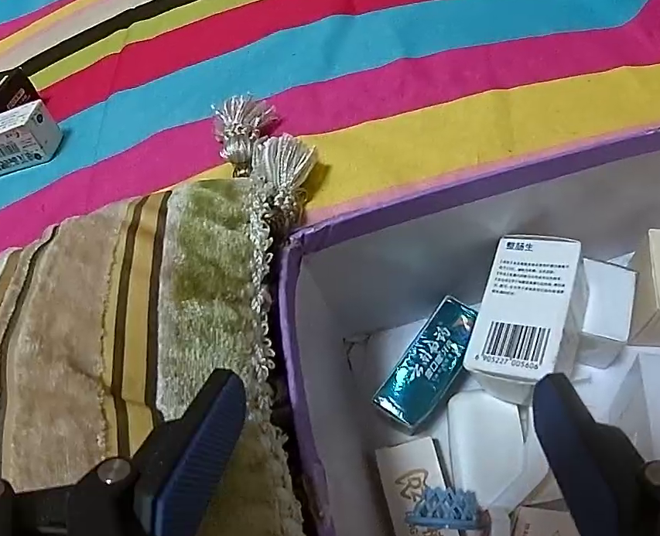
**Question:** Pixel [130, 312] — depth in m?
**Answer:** 0.126 metres.

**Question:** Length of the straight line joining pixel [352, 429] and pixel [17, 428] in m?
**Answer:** 0.152 metres.

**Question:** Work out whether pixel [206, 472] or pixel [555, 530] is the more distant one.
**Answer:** Pixel [555, 530].

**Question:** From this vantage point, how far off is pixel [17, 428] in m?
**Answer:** 0.097 metres.

